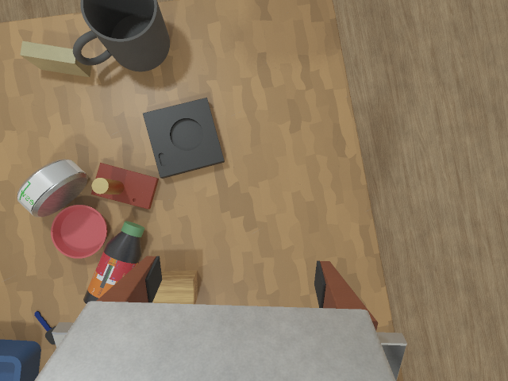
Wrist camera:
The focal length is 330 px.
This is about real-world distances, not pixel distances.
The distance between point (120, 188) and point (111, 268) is 112mm.
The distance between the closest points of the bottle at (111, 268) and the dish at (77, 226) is 7mm.
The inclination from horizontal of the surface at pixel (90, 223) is 0 deg.
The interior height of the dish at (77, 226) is 15mm.
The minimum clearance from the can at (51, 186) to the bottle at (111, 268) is 80mm.
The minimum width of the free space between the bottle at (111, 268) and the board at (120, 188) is 25mm.
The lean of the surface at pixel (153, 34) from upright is 0 deg.
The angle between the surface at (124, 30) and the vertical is 90 deg.
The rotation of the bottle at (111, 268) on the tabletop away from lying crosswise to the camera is 68 deg.
